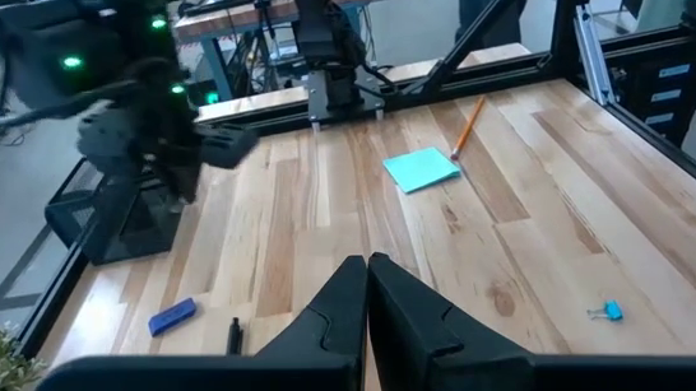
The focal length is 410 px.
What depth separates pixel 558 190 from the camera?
1.563 ft

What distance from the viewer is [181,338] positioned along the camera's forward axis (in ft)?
1.31

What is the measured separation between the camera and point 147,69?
0.30m

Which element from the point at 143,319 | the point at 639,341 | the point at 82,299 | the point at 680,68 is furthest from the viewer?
the point at 680,68

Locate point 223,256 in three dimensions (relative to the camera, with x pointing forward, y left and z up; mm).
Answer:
(485, 148, -73)

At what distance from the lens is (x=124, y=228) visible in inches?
20.38

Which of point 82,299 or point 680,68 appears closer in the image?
point 82,299

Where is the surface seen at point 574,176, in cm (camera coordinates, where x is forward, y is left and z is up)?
(49.1, -26.5, 2.2)

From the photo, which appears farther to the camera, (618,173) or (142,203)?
(142,203)

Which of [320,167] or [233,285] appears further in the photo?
[320,167]

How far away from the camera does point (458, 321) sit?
0.228ft

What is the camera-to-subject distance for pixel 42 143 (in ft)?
9.82

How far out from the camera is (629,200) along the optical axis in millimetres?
448

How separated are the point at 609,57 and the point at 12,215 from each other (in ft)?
9.32

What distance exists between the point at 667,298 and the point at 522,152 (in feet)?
0.80

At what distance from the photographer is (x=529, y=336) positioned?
34.5 cm

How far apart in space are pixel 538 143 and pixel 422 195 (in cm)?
17.9

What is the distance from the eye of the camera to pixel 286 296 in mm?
422

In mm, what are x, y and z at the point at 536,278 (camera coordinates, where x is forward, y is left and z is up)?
(390, -176, -78)

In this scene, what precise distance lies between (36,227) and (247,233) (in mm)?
2238

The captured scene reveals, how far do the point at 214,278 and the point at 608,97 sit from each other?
1.922 feet

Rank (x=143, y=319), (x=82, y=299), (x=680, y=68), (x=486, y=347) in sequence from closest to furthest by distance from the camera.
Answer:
(x=486, y=347) < (x=143, y=319) < (x=82, y=299) < (x=680, y=68)

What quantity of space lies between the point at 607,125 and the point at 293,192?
429 mm
